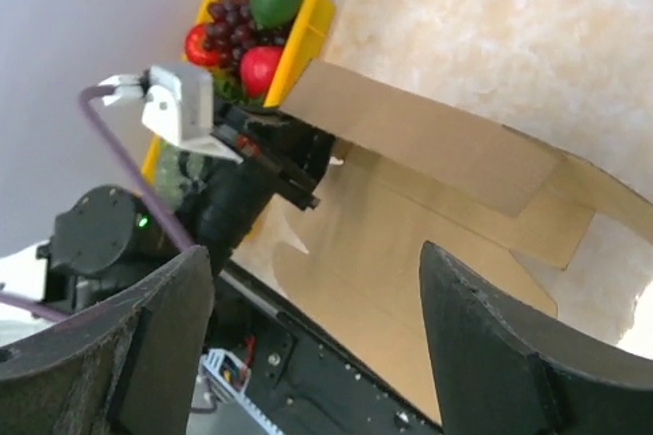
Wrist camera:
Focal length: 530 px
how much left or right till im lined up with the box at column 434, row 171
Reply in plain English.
The lateral move that lines the hand up with the box at column 434, row 171 is 63 millimetres right.

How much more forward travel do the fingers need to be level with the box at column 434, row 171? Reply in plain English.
To be level with the box at column 434, row 171, the gripper must still advance 115 millimetres.

